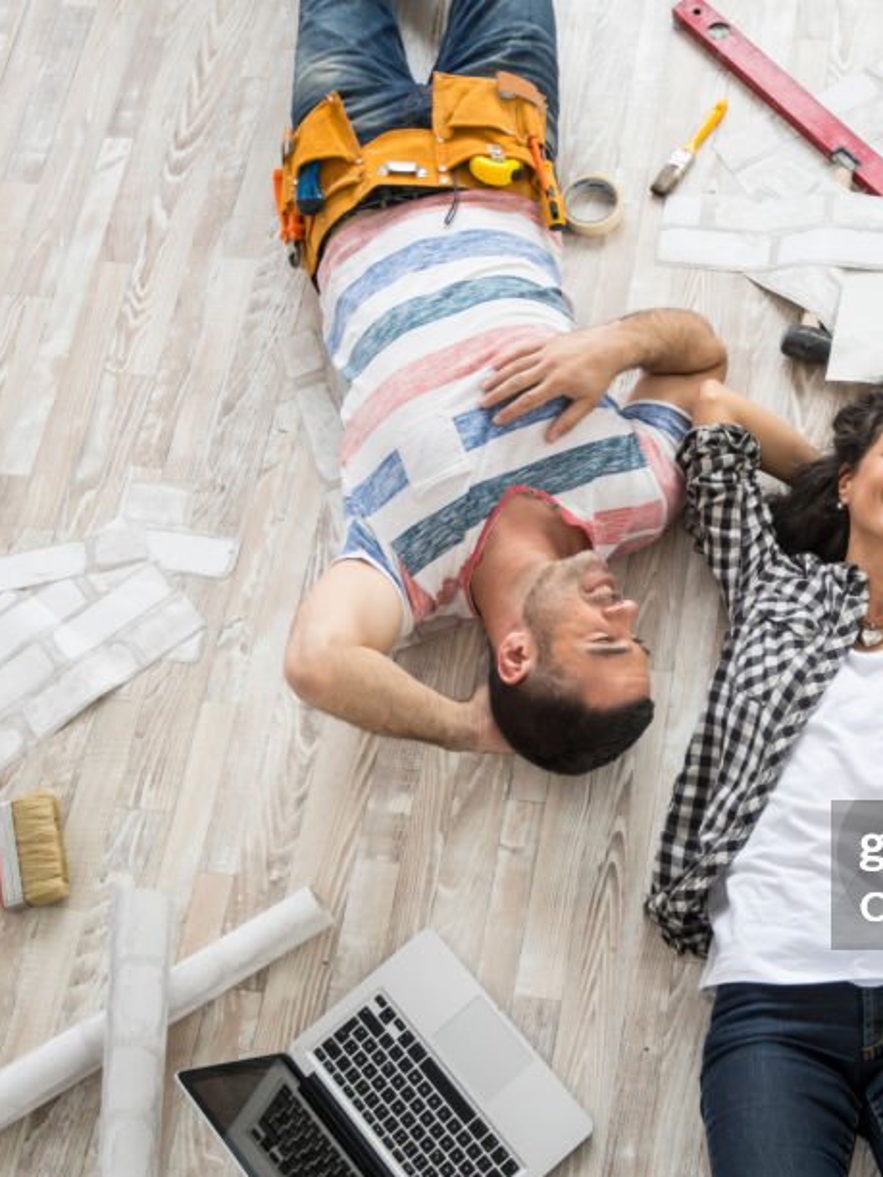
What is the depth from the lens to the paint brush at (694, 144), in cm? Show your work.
Edges: (727, 99), (654, 197)
Physical size across the view ≈ 22.2 cm
Size in the image = √((727 − 654)² + (197 − 99)²) = 122 px
Focal length ≈ 1370 px
Distance = focal length × physical size ÷ size in the image = 1370 × 22.2 ÷ 122 = 249.3 cm
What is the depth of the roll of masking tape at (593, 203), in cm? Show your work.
Edges: (593, 175), (593, 238)
Physical size across the view ≈ 11.5 cm
Size in the image = 238 − 175 = 63 px
Distance = focal length × physical size ÷ size in the image = 1370 × 11.5 ÷ 63 = 250.1 cm
